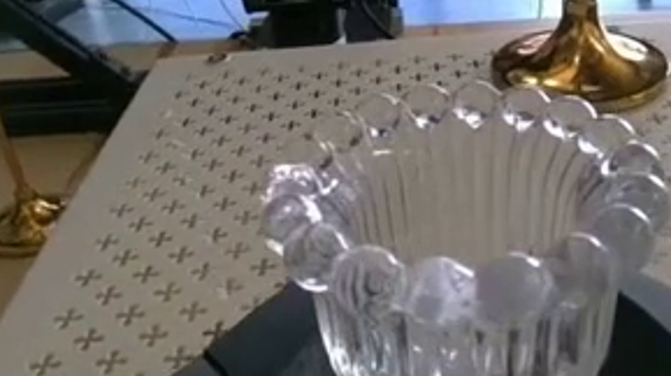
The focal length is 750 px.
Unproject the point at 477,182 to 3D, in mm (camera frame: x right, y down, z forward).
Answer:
(21, -1, 109)

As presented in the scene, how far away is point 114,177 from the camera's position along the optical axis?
0.259 m

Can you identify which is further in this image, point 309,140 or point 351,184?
point 309,140

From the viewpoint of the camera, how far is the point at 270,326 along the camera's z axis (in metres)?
0.082

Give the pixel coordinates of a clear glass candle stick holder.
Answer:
(463, 284)

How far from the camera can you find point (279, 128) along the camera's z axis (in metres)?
0.274

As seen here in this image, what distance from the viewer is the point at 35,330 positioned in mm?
198

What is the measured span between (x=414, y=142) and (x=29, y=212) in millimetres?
456

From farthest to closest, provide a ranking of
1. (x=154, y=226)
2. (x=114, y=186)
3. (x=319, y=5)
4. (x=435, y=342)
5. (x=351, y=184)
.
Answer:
(x=319, y=5) > (x=114, y=186) > (x=154, y=226) > (x=351, y=184) > (x=435, y=342)

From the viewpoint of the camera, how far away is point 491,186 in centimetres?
10.9

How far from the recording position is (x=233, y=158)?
0.853 feet

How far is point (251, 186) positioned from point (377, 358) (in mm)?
161

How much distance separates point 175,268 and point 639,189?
5.92 inches

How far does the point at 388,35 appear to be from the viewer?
2.127 ft

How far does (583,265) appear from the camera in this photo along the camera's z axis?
7.8 centimetres

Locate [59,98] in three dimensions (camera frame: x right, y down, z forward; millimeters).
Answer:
(-236, -78, 668)

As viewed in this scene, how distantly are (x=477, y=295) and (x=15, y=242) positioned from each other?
483 millimetres

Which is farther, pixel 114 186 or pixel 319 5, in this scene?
pixel 319 5
